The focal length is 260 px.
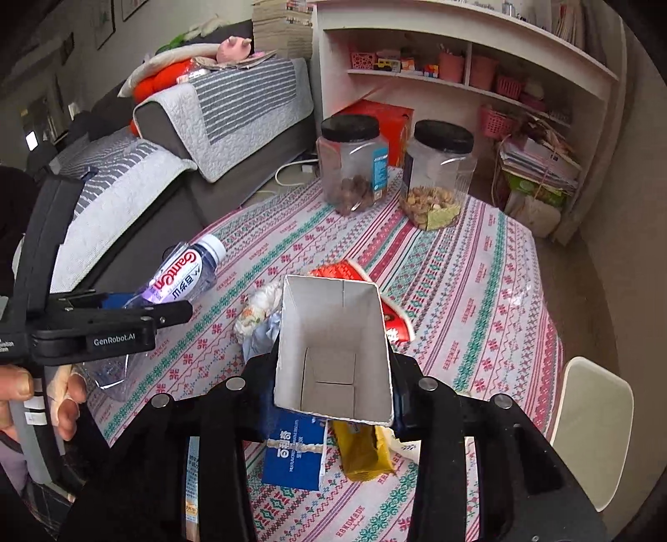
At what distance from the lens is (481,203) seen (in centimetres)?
44.9

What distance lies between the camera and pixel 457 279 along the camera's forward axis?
33.8 centimetres

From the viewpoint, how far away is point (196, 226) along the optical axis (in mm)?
719

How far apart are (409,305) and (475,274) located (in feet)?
0.390

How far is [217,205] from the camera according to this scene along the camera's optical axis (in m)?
0.753

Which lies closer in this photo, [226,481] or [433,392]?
[226,481]

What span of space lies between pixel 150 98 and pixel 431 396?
0.803m

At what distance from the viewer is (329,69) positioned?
27.19 inches

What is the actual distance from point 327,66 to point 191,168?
569 millimetres

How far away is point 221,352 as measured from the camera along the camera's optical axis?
282mm

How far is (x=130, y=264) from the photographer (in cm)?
50.3

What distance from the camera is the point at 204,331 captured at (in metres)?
0.301

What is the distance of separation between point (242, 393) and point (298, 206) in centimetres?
44.2

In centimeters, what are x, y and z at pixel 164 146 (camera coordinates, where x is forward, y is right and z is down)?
(51.6, -45.5, -33.8)

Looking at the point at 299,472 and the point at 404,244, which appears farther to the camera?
the point at 404,244

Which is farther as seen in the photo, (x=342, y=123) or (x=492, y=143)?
(x=492, y=143)

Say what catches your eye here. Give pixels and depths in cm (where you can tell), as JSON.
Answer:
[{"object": "jars", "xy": [354, 167], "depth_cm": 37.4}, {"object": "yellow wrapper", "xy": [363, 450], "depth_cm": 17.4}, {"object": "open blue carton", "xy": [334, 350]}]

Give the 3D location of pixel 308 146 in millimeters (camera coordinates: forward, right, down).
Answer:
(1171, -129, -635)
